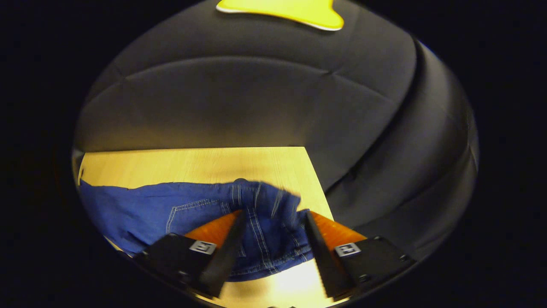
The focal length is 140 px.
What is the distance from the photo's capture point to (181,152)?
286 millimetres

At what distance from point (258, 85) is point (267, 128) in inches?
4.15

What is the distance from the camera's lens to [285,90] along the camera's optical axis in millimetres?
208

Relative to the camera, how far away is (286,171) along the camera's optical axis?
28.8 cm

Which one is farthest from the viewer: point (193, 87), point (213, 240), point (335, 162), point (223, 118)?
point (335, 162)

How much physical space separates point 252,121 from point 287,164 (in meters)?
0.130

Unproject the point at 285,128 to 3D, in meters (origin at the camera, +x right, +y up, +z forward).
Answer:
(0.023, 0.069, 0.284)

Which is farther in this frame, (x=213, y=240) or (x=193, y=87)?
(x=193, y=87)

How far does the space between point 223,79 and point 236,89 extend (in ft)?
0.100

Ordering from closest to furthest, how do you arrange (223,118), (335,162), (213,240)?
(213,240)
(223,118)
(335,162)

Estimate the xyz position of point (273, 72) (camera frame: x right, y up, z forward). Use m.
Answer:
(-0.002, 0.153, 0.179)

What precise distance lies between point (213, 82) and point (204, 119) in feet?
0.293

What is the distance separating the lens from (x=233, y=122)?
253 mm

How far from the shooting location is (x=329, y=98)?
227mm

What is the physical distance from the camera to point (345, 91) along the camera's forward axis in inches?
8.33

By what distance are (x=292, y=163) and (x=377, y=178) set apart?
36.4 cm

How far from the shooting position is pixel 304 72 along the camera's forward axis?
182mm

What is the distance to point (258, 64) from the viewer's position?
0.164 m

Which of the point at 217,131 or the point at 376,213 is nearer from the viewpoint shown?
the point at 217,131

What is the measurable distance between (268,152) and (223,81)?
0.201 metres

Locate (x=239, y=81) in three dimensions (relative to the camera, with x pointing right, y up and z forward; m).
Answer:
(-0.056, 0.140, 0.185)

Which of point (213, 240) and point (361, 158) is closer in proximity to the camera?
point (213, 240)

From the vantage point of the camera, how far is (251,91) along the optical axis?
20.5cm
